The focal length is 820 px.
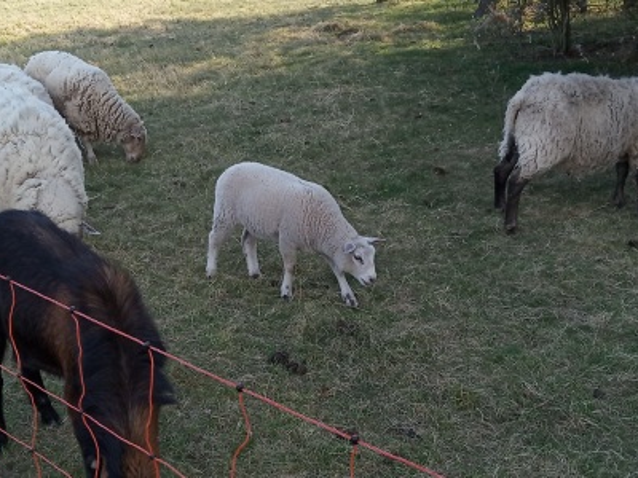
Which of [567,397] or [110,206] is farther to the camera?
[110,206]

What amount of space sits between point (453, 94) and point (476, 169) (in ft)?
9.65

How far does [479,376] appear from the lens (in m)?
4.80

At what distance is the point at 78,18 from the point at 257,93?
1010 centimetres

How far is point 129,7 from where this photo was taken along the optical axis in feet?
70.0

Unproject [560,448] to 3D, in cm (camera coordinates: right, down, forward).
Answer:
(119, 104, 420)

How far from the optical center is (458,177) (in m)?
7.98

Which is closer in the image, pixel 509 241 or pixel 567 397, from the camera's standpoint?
pixel 567 397

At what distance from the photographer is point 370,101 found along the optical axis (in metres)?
10.7

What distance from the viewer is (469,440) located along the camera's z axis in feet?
14.0

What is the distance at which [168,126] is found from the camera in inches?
394

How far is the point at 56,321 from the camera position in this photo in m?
3.30

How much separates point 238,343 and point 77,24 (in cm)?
1542

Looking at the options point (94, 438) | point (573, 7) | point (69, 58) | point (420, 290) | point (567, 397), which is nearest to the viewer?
point (94, 438)

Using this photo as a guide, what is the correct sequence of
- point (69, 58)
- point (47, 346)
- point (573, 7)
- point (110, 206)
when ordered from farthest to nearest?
point (573, 7), point (69, 58), point (110, 206), point (47, 346)

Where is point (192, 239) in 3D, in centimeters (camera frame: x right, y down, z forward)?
(-105, 1, 672)

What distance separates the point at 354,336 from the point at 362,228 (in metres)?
1.85

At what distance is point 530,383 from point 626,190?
353cm

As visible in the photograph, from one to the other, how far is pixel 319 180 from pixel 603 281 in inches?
118

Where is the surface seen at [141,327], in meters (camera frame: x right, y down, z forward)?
(-0.74, 0.37, 3.33)

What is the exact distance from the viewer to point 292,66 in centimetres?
1309

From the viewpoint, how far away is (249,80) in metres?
12.2

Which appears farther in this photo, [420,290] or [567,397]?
[420,290]
